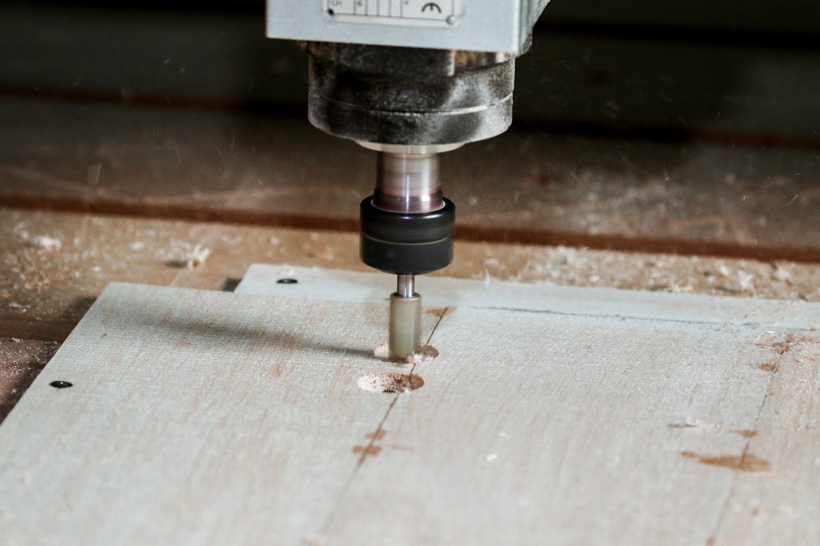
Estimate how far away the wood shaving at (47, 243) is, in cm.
162.8
